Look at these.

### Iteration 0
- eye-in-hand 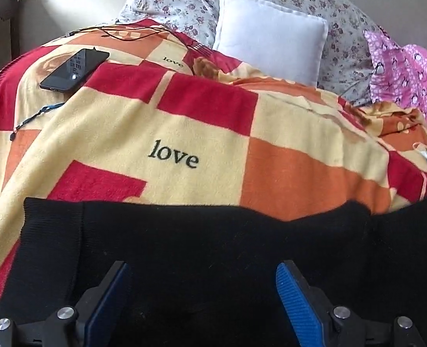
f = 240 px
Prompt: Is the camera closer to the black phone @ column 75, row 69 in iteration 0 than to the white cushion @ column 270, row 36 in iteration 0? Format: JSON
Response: {"answer": true}

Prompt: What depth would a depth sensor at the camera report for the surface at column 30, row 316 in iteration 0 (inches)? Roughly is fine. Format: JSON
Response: {"answer_in": 4}


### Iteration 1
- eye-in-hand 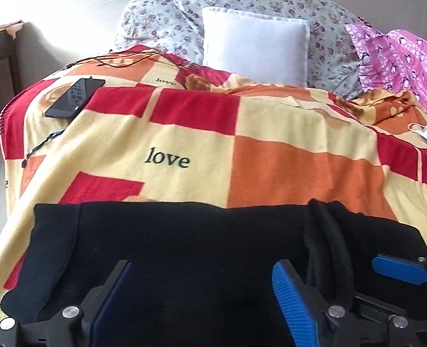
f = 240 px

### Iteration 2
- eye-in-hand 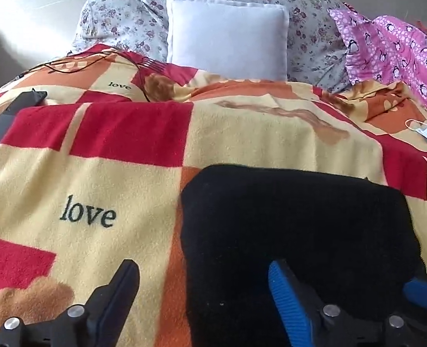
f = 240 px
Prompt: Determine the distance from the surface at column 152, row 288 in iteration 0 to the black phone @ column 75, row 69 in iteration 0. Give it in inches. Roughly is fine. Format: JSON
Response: {"answer_in": 17}

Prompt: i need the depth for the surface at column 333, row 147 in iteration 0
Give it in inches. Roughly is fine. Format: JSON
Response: {"answer_in": 12}

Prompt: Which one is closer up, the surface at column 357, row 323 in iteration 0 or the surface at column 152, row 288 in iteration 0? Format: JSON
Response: {"answer": "surface at column 357, row 323 in iteration 0"}

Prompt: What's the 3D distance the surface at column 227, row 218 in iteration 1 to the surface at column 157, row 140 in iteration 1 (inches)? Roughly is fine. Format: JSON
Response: {"answer_in": 6}

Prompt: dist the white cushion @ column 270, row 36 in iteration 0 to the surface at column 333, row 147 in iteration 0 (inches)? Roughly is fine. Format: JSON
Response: {"answer_in": 22}

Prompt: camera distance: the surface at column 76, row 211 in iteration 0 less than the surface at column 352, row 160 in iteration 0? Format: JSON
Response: {"answer": true}

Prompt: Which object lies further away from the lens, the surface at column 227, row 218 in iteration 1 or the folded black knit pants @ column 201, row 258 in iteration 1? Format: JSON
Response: {"answer": "surface at column 227, row 218 in iteration 1"}

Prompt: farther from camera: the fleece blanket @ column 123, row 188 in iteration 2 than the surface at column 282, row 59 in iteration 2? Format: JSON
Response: {"answer": false}

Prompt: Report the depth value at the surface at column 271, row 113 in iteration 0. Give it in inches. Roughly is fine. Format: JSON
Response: {"answer_in": 12}

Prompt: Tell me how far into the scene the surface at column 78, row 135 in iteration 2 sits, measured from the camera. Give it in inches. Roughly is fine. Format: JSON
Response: {"answer_in": 9}

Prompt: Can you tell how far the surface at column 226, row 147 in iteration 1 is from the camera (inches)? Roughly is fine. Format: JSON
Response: {"answer_in": 12}

